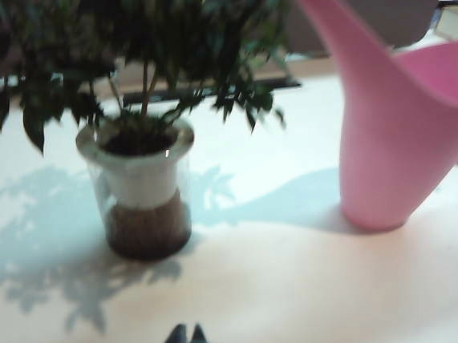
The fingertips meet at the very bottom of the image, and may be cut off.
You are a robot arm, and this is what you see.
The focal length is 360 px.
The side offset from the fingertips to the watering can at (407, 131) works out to 17.7 cm right.
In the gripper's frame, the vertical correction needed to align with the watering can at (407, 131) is 3.6 cm down.
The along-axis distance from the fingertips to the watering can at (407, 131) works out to 26.3 cm.
